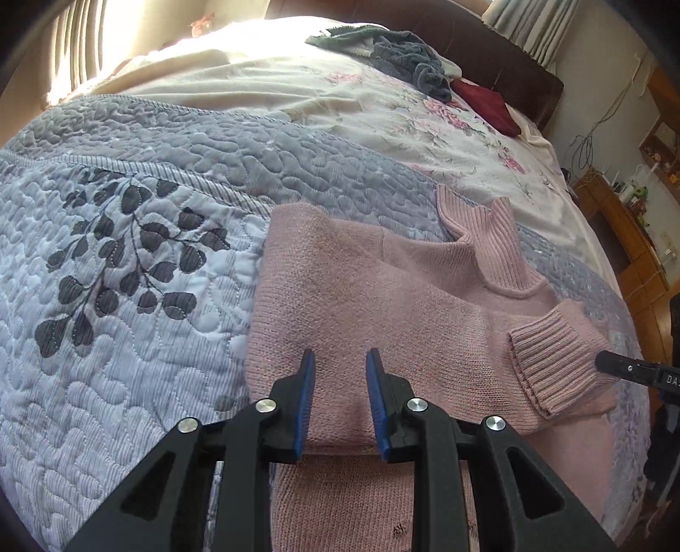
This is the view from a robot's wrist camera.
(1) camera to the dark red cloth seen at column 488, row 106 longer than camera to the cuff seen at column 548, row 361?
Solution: Yes
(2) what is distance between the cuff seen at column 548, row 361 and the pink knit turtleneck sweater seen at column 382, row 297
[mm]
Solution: Close to 159 mm.
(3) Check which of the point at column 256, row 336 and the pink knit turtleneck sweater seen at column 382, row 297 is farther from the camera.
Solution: The pink knit turtleneck sweater seen at column 382, row 297 is further.
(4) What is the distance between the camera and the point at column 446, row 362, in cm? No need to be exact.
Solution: Roughly 17 cm.
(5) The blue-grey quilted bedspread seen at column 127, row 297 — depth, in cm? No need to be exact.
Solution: Depth: 13 cm.
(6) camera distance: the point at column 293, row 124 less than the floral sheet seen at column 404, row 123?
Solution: Yes
